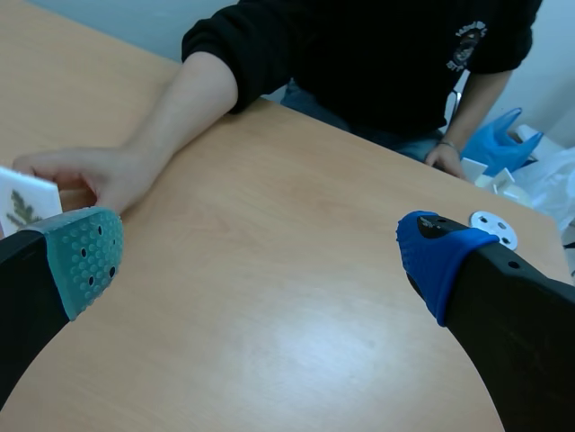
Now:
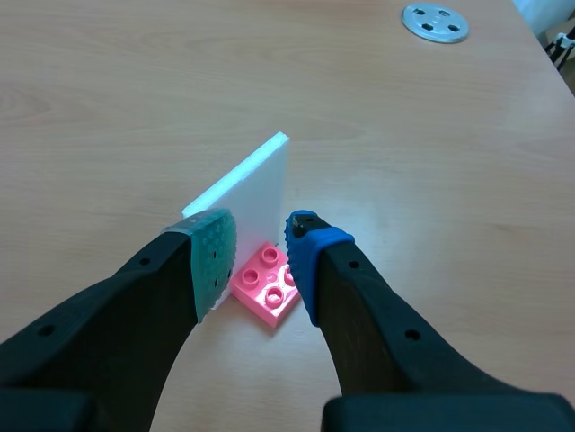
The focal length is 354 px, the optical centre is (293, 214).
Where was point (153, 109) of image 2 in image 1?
[293, 249]
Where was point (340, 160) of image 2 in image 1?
[404, 327]
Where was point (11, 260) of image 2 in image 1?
[200, 332]
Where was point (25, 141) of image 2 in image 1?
[216, 249]
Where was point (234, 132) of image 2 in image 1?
[341, 284]
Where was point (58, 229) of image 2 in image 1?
[228, 319]
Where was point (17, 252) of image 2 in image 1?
[204, 327]
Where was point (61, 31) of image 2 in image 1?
[245, 169]
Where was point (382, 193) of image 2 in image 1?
[427, 362]
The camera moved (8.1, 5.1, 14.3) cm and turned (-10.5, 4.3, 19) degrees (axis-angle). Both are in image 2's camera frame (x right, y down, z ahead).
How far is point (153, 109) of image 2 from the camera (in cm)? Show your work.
Same point in image 1: (293, 249)
Lens distortion: small
Corrected for the turn = (293, 249) rotated by (10.5, -4.3, -19) degrees = (268, 188)
Parallax in x = 268 - 153 = 115 px
Pixels from centre = 268 - 293 = -25 px
Depth = (focal length × move right - pixels from centre × move ahead) / parallax = (354 × 8.1 - (-25) × 14.3) / 115 = (2867.4 - (-357.5)) / 115 = 3224.9 / 115 = 28.0 cm
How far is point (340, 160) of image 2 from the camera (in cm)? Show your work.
Same point in image 1: (404, 327)
Lens distortion: small
Corrected for the turn = (404, 327) rotated by (10.5, -4.3, -19) degrees = (391, 223)
Parallax in y = 223 - 160 = 63 px
Pixels from centre = 223 - 214 = 9 px
Depth = (focal length × move down - pixels from centre × move ahead) / parallax = (354 × 5.1 - 9 × 14.3) / 63 = (1805.4 - 128.7) / 63 = 1676.7 / 63 = 26.6 cm
